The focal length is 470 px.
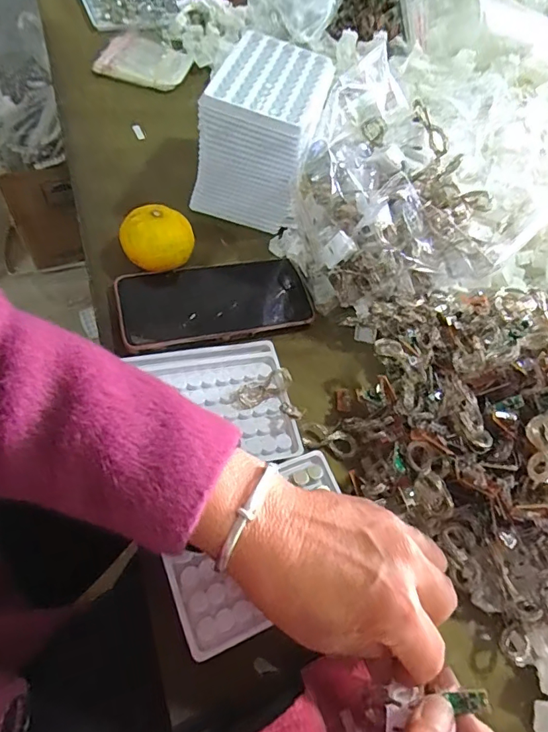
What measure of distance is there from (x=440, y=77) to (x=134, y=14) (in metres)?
0.414

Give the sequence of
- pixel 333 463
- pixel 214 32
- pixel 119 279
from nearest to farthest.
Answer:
pixel 333 463
pixel 119 279
pixel 214 32

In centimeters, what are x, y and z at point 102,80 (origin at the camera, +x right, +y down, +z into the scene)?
(-21.1, -35.1, 58.7)

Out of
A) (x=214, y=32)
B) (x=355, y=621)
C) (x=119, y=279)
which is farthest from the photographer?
(x=214, y=32)

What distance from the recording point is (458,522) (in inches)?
12.33

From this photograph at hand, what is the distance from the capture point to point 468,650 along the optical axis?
0.317m

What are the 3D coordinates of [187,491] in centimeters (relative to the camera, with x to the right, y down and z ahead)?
(-4.1, 6.0, 22.4)

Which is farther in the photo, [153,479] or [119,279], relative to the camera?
[119,279]

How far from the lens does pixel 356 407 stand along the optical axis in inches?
15.21

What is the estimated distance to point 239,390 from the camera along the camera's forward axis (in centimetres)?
38.0

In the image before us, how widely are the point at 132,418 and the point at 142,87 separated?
507mm

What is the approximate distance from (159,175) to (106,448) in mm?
372

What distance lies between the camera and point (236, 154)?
425 mm

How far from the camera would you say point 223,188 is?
0.456 meters

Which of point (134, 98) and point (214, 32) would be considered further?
point (214, 32)

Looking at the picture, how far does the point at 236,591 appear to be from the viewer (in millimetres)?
302

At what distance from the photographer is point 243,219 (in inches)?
19.19

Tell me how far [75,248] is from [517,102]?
1226mm

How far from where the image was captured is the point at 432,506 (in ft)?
1.008

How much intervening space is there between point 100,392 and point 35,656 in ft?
0.849

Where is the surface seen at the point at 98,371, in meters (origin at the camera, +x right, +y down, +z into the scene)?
(-0.090, 0.003, 0.244)

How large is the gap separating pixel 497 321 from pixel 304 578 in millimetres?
250

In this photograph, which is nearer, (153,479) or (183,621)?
(153,479)
